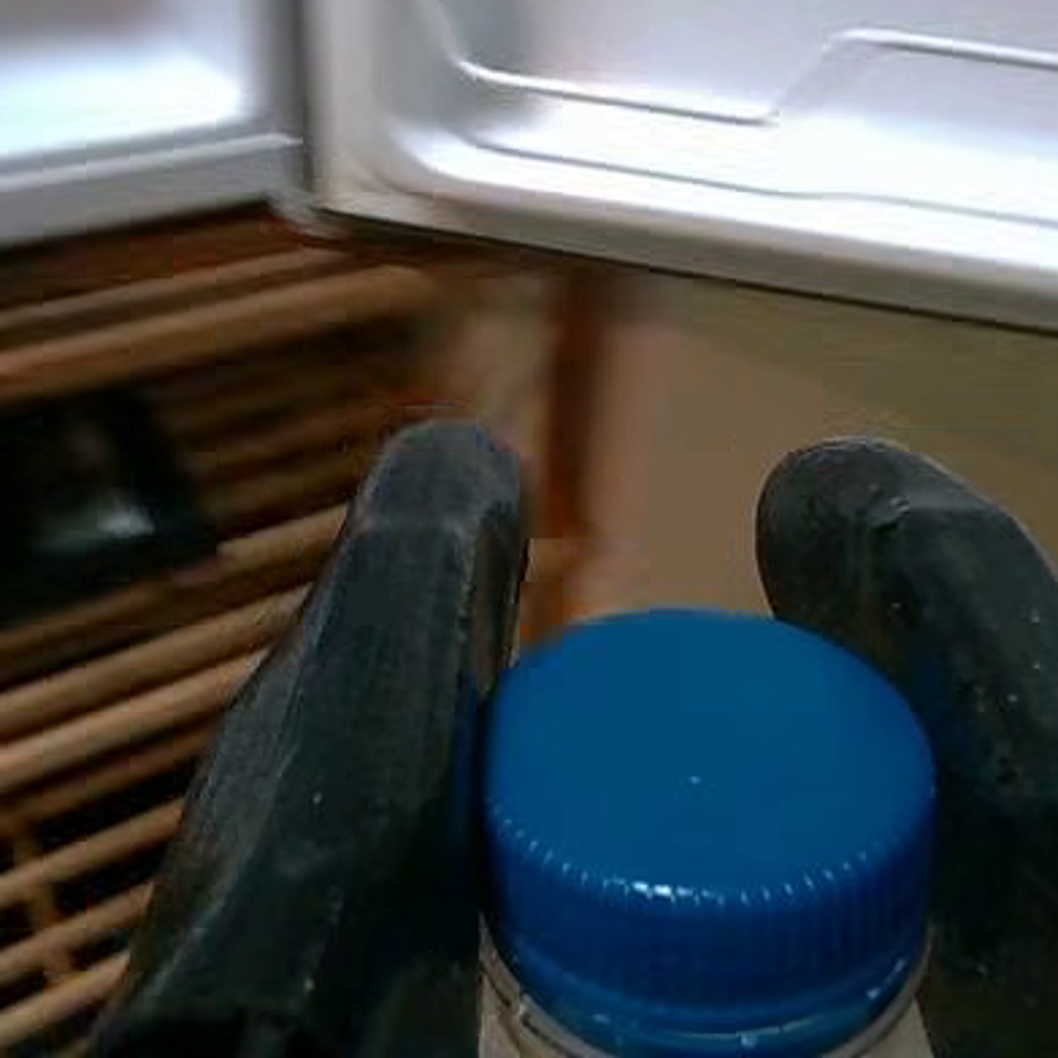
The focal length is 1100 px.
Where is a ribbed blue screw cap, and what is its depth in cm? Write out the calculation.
Position in the image: (707, 818)
Opposite edges: (488, 833), (932, 833)
Apparent span = 932 − 488 = 444 px
Real span ≈ 2.5 cm
Distance = focal length × real span ÷ apparent span = 1100 × 2.5 ÷ 444 = 6.2 cm
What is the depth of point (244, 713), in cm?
6.4
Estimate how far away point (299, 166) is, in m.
0.433
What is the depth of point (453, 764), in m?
0.062
